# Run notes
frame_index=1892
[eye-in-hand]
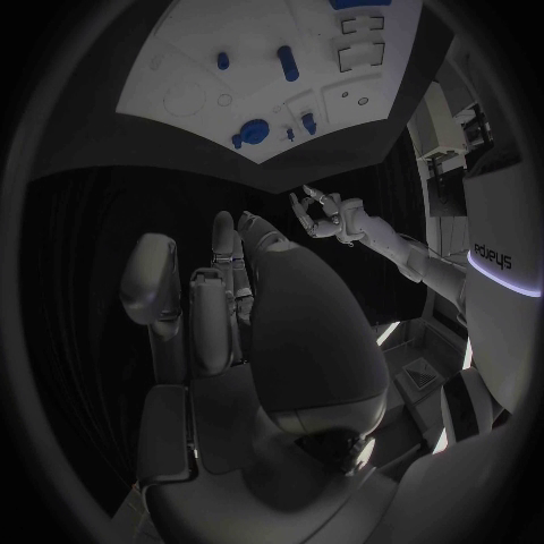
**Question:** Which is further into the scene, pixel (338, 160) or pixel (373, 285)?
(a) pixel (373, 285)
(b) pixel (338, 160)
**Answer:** a

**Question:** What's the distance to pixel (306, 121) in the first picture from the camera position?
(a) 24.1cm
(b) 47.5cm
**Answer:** a

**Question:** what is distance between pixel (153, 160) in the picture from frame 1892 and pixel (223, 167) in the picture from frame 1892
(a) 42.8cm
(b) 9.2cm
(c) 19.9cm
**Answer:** c

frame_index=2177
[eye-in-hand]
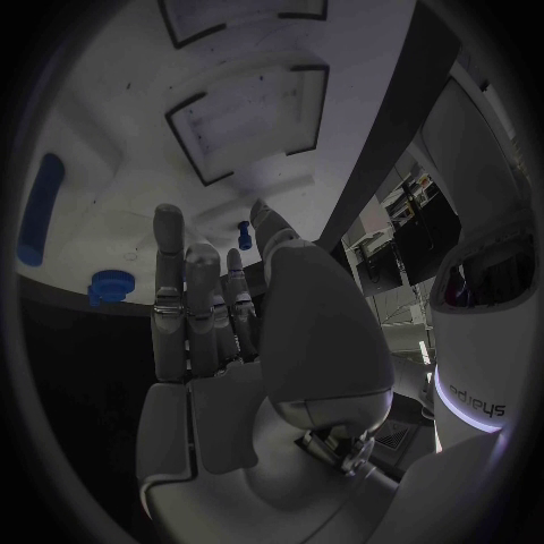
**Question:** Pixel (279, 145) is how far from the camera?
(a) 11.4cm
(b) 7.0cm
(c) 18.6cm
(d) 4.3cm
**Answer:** b

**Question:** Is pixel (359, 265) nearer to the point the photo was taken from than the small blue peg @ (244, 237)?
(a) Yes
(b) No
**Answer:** b

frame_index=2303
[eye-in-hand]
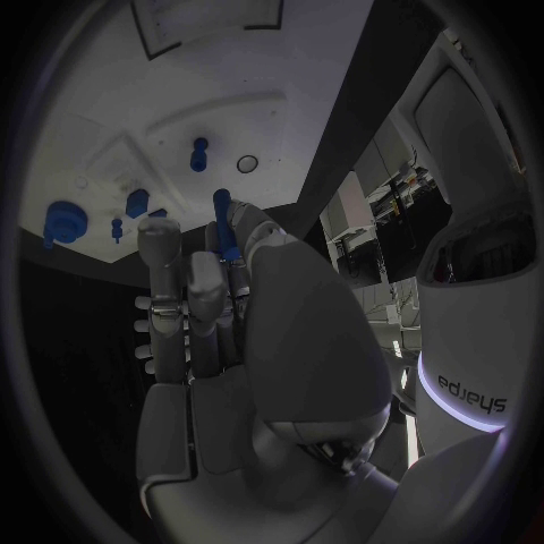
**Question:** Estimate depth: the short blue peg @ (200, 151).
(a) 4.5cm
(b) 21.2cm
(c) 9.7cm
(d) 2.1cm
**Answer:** c

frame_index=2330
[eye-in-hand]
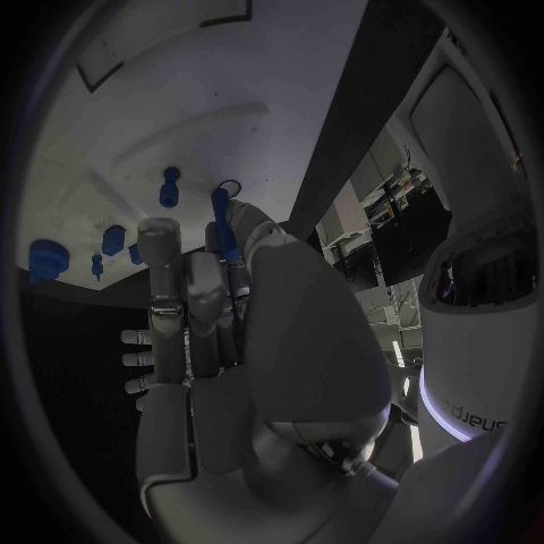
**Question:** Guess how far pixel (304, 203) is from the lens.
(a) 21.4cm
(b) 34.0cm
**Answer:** a

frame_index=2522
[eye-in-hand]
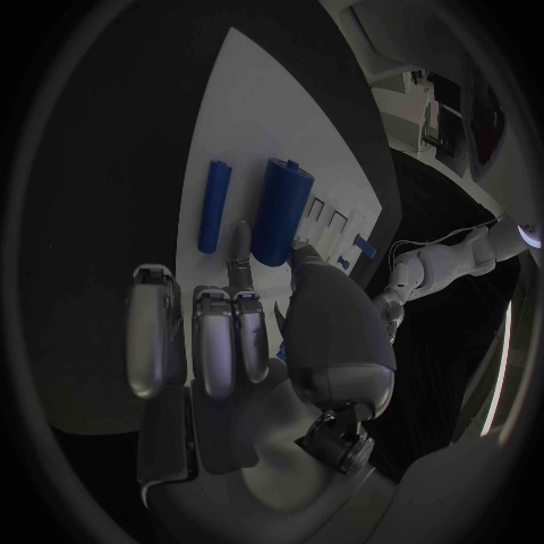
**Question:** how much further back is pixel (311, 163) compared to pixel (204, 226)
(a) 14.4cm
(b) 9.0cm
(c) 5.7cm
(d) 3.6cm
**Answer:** d

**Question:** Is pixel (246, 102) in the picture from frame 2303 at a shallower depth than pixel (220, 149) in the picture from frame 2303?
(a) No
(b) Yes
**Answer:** b

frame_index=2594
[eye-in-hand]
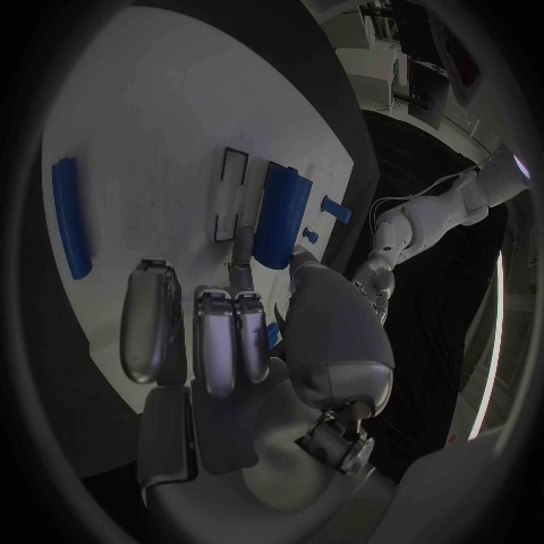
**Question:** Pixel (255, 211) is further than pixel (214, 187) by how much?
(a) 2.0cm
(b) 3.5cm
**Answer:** a

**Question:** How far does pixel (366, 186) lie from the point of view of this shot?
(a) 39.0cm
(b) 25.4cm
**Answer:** a

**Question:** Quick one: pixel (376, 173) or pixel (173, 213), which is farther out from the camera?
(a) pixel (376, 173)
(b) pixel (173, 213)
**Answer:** a

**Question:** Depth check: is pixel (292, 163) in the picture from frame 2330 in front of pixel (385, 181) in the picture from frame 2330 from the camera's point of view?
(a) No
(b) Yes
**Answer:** b

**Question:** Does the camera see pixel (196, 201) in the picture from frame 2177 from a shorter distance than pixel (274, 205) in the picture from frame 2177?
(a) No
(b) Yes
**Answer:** b

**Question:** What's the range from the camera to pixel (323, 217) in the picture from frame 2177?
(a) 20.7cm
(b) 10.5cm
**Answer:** a

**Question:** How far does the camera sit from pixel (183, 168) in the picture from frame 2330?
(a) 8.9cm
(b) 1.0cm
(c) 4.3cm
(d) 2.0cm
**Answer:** a

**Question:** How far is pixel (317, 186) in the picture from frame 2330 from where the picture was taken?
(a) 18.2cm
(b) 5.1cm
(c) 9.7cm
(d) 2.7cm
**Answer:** a

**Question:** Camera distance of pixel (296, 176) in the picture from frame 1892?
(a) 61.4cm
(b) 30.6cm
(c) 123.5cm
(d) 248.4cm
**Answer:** a

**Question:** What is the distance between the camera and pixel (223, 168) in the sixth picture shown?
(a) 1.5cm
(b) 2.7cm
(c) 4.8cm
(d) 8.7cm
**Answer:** d

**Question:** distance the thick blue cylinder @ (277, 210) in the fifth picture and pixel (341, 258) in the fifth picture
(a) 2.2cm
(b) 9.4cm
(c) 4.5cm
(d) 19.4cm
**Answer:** d

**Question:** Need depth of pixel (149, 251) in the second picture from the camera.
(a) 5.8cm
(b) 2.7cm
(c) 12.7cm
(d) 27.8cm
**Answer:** c

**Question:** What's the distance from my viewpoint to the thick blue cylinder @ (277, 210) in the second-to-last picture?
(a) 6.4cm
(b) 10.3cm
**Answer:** b

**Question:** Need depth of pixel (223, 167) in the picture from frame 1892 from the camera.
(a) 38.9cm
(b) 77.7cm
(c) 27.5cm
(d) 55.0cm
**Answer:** a

